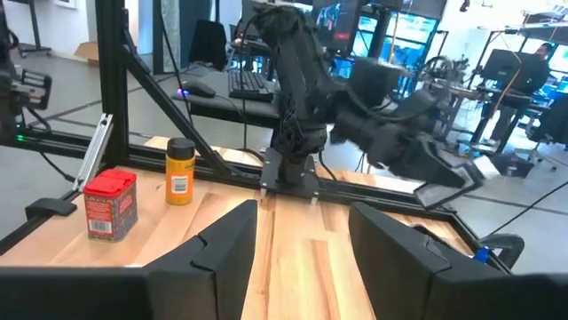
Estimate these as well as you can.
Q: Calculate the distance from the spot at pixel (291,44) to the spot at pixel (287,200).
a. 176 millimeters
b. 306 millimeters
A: b. 306 millimeters
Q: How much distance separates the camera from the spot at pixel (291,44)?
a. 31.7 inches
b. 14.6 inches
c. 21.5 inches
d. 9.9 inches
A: c. 21.5 inches
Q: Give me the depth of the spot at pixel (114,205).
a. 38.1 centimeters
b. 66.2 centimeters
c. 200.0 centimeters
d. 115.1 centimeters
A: a. 38.1 centimeters
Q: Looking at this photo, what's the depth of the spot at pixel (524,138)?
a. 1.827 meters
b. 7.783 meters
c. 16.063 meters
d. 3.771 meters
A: d. 3.771 meters
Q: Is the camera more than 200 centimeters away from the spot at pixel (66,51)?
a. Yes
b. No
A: a. Yes
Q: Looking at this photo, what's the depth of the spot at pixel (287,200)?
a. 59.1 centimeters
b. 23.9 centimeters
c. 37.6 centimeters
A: a. 59.1 centimeters
